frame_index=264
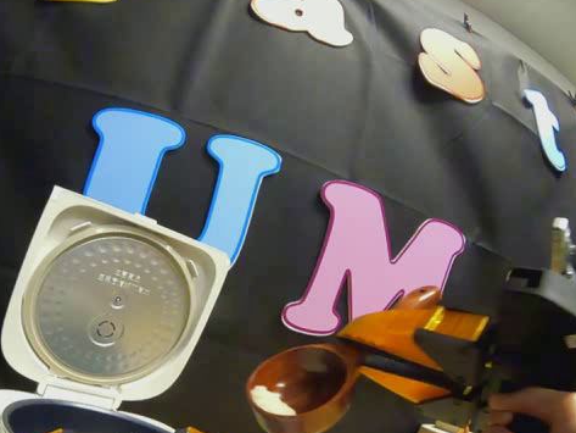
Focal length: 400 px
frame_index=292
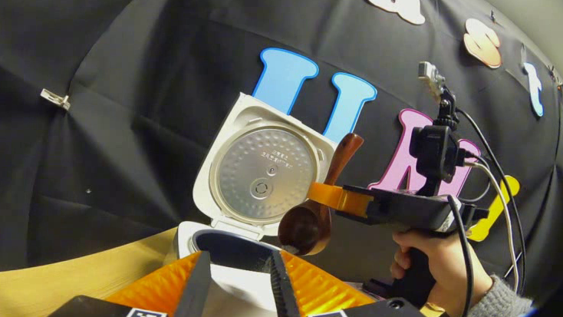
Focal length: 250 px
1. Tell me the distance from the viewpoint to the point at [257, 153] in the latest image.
41.0 cm.
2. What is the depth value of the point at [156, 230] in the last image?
67.0 cm.
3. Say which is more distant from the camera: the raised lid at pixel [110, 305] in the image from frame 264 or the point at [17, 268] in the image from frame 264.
The point at [17, 268] in the image from frame 264.
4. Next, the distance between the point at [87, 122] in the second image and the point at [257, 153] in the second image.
50.0 cm.
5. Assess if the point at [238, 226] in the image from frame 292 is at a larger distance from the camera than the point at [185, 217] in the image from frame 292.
Nope.
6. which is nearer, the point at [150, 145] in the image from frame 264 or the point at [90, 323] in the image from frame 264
The point at [90, 323] in the image from frame 264.
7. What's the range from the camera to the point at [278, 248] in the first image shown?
67.2 cm.
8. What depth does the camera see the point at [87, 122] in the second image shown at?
50.8 cm.
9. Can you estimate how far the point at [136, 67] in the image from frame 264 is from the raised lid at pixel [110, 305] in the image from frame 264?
52.5 cm.
